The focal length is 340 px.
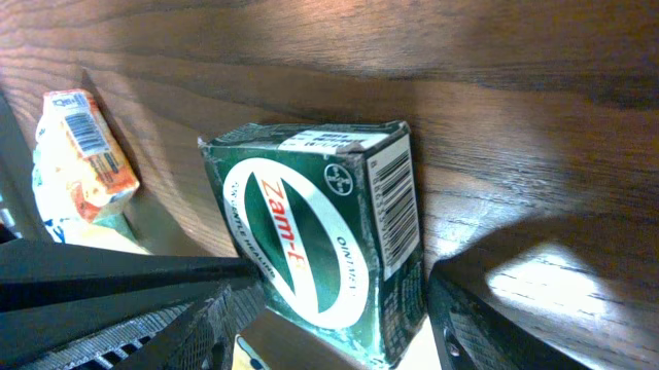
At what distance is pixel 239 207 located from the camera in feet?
0.332

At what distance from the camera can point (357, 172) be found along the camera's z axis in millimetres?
66

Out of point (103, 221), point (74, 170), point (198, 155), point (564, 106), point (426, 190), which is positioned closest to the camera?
point (564, 106)

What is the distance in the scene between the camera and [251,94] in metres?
0.114

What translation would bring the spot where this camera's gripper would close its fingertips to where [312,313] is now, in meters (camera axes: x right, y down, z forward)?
(-0.004, 0.004, 0.004)

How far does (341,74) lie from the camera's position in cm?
8.9

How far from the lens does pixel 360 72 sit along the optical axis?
0.085 metres

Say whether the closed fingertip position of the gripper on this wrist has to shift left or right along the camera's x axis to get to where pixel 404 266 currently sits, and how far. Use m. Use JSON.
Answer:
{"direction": "right", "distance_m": 0.020}

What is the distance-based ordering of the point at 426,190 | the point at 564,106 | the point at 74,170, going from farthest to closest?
the point at 74,170
the point at 426,190
the point at 564,106

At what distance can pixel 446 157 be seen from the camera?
78 mm

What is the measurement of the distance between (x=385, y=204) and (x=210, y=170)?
5.8 centimetres

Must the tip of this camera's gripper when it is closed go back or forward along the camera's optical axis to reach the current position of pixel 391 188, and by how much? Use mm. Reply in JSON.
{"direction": "back", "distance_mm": 21}

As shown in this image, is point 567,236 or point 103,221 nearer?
point 567,236

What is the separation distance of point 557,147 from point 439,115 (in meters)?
0.024

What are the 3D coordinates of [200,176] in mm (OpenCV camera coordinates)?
(-60, -3, 157)

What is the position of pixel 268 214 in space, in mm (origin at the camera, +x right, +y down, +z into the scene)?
(-16, 8, 92)

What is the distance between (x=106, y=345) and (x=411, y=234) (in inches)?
3.43

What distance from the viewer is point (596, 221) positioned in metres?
0.064

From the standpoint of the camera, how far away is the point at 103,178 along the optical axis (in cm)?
19.7

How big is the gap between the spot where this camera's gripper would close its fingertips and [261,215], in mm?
32

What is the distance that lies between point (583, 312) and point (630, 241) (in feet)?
0.064

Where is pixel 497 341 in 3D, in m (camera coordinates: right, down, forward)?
(0.031, 0.028, 0.059)

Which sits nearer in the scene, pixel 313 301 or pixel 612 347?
pixel 612 347

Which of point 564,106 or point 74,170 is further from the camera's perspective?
point 74,170

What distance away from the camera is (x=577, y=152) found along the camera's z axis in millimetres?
62

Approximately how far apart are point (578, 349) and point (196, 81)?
0.480 ft

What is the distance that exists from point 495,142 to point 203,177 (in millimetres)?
127
